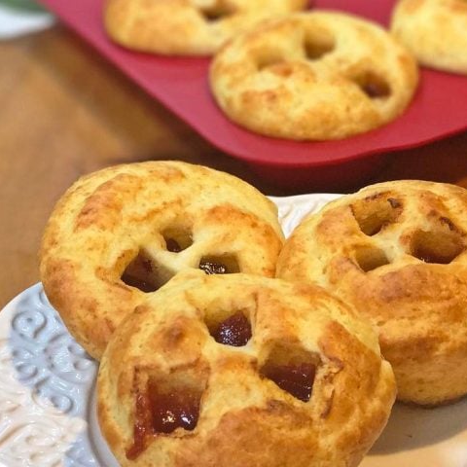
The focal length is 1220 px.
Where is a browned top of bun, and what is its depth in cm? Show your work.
Location: (143, 239)
Endpoints: (42, 276), (268, 198)
Size in pixels = √((268 - 42)² + (276 - 198)²) = 239 px
True size ≈ 7.5 cm
Distance from the camera = focal length × true size / size in pixels = 1220 × 7.5 / 239 = 38.3 cm
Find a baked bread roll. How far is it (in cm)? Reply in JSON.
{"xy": [422, 280], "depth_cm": 35.3}
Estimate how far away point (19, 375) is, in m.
0.381
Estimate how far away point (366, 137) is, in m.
0.484
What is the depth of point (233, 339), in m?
0.340
